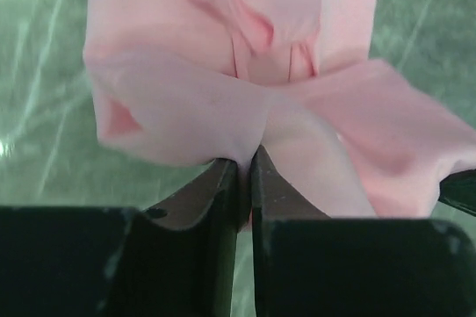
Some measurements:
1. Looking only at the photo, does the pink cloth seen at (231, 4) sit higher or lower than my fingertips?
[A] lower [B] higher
B
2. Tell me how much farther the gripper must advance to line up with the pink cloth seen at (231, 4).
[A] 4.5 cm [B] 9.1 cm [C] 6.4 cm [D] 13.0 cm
D
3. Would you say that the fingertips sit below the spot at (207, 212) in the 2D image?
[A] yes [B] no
B
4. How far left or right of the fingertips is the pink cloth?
left 1.6 cm
